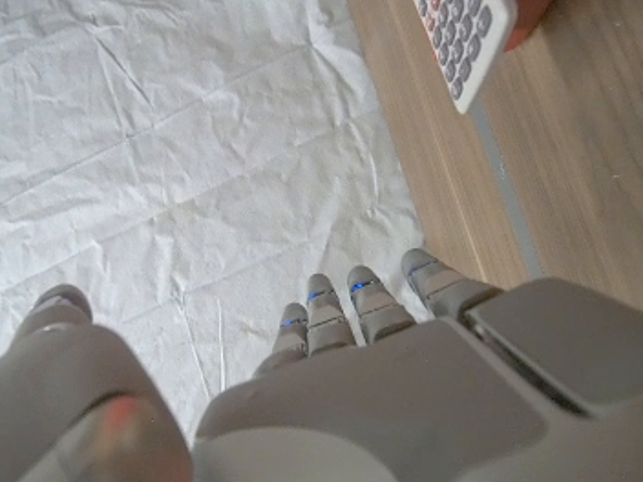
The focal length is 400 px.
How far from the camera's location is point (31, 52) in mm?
580

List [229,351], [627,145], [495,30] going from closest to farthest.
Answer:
[495,30] < [627,145] < [229,351]

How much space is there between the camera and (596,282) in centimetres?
22.0

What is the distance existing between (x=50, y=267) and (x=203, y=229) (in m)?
0.256

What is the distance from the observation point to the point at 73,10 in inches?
23.05

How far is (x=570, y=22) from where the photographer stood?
18.2 cm

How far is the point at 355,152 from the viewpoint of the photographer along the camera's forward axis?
0.559 m

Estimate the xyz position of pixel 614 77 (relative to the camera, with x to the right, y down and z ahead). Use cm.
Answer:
(10.2, -5.4, 17.0)

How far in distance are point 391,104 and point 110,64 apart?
0.419 metres

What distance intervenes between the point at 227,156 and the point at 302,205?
0.410 feet

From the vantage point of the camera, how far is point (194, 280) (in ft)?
1.797

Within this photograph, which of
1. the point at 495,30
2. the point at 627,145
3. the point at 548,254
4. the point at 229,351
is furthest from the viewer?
the point at 229,351

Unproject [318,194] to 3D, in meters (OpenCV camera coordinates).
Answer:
(-0.009, -0.057, 0.555)

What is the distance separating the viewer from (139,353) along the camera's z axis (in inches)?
21.28

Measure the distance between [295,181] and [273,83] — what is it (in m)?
0.132

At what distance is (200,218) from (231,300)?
116 mm

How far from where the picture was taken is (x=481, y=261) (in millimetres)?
367

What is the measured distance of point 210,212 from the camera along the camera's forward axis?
554 millimetres

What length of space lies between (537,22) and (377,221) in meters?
0.362

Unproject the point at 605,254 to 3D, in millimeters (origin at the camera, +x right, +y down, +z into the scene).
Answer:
(122, 6, 207)

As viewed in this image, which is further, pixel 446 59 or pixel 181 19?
pixel 181 19

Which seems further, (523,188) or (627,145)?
(523,188)

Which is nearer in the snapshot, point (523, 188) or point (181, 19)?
point (523, 188)
